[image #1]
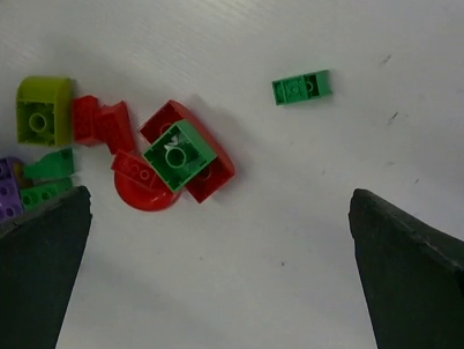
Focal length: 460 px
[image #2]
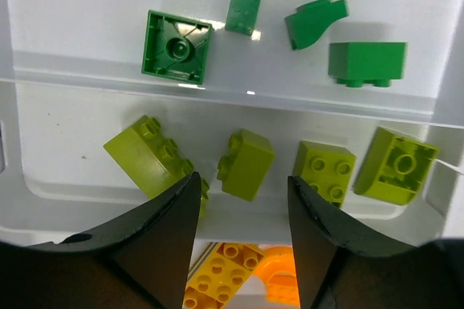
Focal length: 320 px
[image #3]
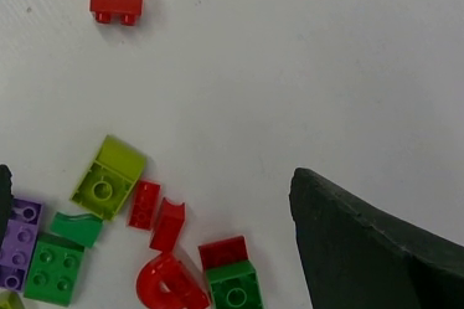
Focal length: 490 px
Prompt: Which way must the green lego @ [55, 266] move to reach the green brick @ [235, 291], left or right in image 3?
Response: right

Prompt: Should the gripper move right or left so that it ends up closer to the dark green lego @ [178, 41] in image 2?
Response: left

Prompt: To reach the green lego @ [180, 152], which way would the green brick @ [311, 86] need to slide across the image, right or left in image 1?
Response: left

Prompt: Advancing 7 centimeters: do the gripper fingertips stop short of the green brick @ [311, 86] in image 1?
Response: yes

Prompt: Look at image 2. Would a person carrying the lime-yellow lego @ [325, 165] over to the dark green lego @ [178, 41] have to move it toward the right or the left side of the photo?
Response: left

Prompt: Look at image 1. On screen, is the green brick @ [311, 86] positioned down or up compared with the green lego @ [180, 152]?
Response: up

